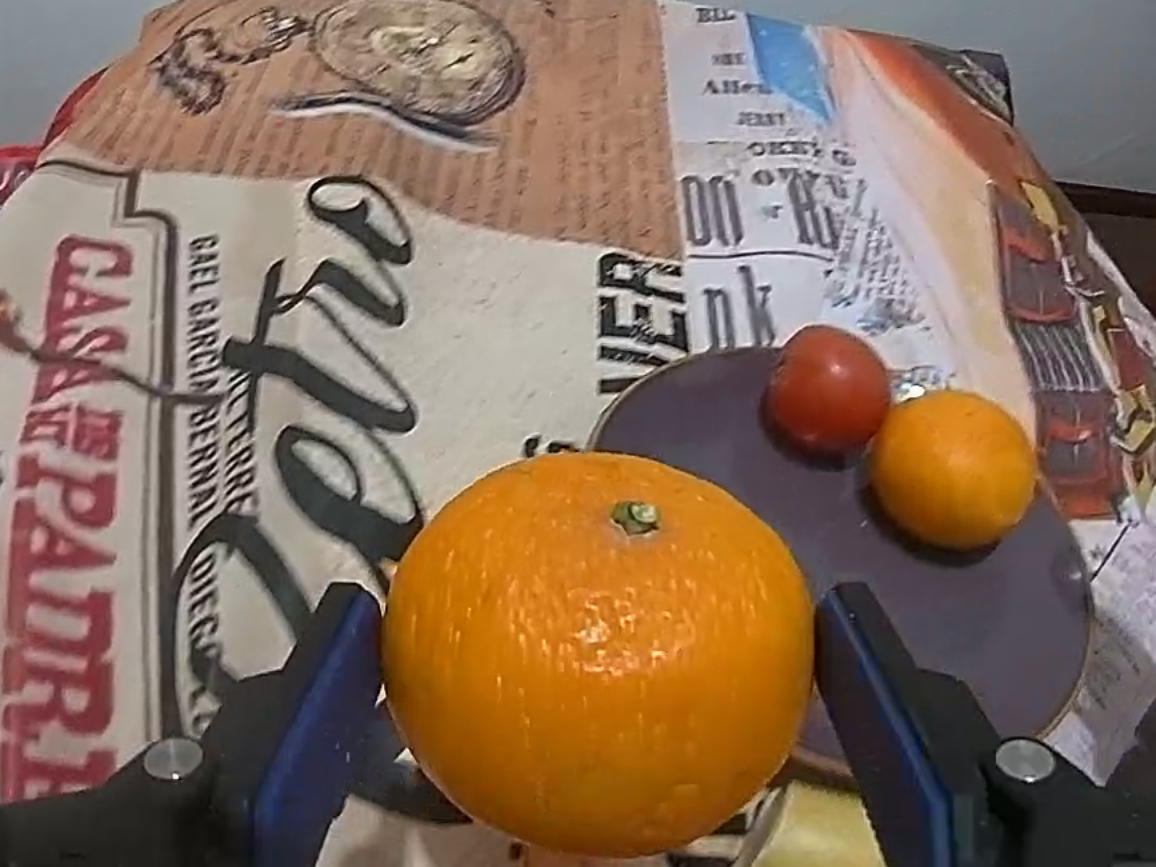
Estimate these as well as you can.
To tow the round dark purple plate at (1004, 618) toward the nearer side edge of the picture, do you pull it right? yes
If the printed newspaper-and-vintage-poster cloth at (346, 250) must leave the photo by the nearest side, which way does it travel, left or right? left
